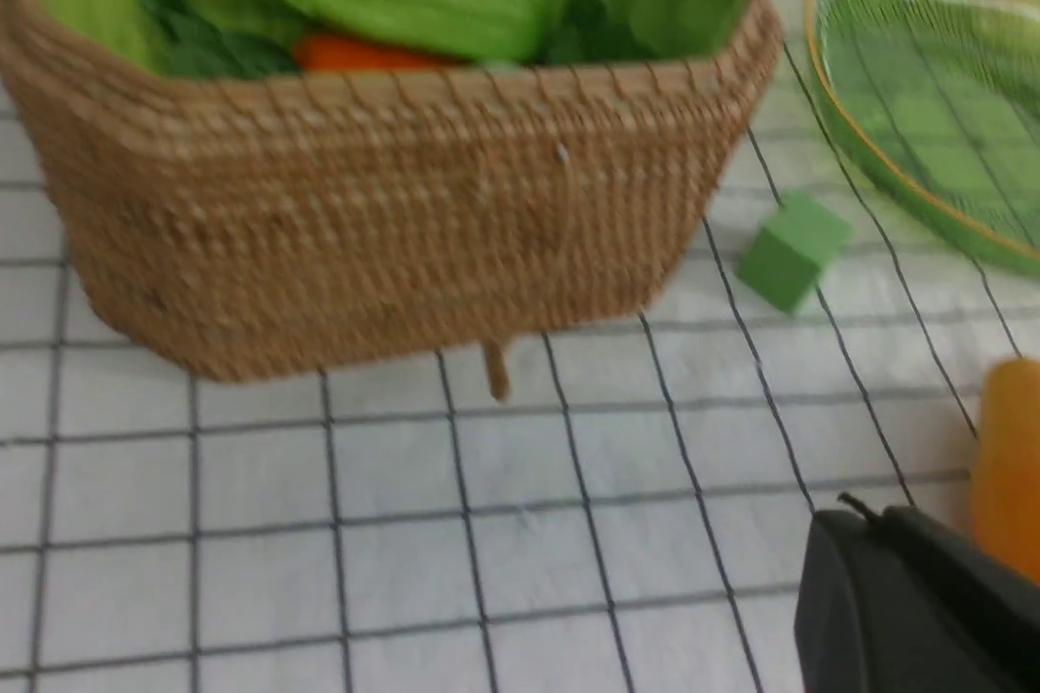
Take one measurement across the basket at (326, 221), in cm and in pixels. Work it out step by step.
Physical span: about 24.6 cm
Edges: (48, 194), (712, 194)
Span in the image = 712 - 48 = 664 px
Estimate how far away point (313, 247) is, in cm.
30.3
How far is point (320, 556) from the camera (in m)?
0.327
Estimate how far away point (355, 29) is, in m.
0.378
